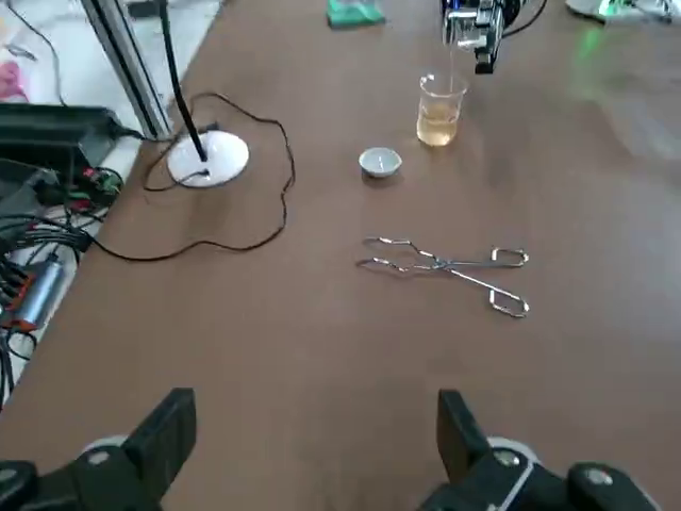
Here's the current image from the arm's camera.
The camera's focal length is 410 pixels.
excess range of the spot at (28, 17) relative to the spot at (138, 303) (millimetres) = 598
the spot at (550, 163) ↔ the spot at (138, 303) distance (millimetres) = 678
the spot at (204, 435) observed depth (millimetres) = 441
